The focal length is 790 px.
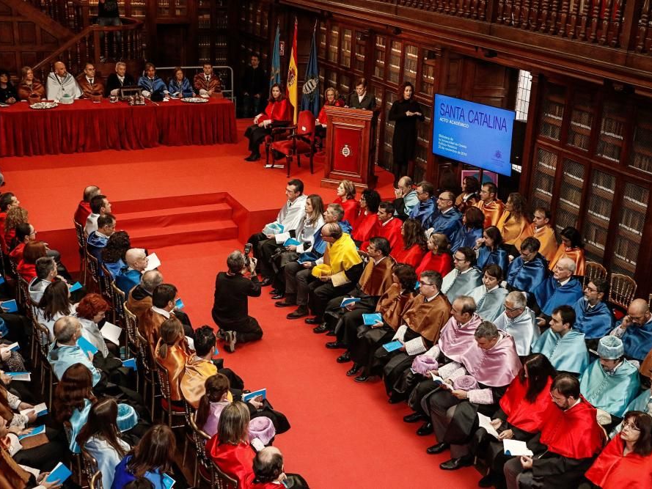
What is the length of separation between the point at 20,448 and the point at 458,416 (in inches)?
142

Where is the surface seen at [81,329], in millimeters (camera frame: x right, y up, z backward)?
(-2113, -734, -6832)

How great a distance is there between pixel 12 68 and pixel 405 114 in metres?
8.99

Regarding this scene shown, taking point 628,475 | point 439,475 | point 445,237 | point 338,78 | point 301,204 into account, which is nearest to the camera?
point 628,475

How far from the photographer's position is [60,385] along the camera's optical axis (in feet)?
19.6

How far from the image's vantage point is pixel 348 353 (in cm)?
887

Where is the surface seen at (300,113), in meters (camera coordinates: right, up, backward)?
(-0.45, 2.28, -13.69)

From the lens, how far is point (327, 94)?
13509 mm

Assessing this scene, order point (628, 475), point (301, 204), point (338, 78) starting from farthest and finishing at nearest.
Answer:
point (338, 78) → point (301, 204) → point (628, 475)

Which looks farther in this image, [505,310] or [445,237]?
[445,237]

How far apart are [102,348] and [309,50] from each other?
11008 millimetres

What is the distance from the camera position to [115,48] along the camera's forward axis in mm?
16996

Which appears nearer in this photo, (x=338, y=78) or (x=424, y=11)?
(x=424, y=11)

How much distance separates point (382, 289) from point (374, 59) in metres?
6.61

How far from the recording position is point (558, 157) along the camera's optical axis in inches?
398

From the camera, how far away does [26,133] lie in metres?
14.3

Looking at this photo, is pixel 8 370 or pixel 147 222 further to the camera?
pixel 147 222

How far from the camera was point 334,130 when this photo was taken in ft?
42.5

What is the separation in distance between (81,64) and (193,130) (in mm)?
3160

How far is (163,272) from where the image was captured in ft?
36.4

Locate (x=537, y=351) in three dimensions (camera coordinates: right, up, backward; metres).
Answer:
(2.02, -1.02, -7.52)

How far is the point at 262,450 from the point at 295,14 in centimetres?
1297

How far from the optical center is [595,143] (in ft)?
31.1
